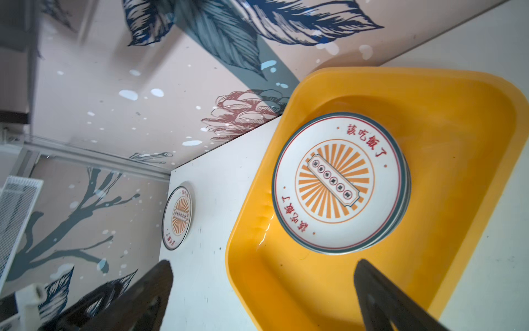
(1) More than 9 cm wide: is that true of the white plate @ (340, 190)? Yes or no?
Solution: Yes.
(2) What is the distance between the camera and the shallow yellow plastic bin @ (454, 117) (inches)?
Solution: 8.6 in.
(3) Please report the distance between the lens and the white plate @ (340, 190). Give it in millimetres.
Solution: 249 mm.
